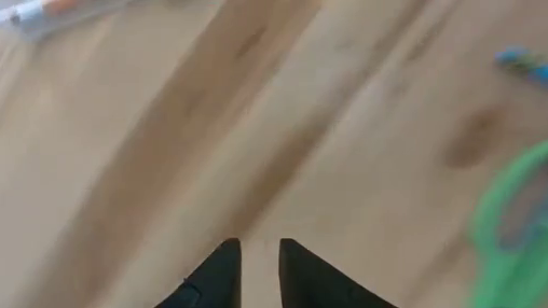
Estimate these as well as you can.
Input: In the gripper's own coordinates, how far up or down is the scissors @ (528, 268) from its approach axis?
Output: down: 4.0 cm
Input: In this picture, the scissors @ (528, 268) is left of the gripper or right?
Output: right
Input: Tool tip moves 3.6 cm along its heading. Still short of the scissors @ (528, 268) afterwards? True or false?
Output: true
